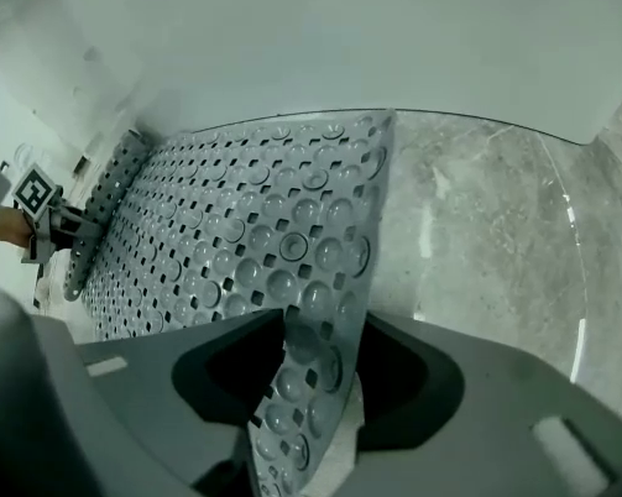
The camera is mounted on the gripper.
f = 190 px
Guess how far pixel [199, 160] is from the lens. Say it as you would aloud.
Eight inches
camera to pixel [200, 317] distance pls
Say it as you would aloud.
Five inches
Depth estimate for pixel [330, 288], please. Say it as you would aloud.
Five inches
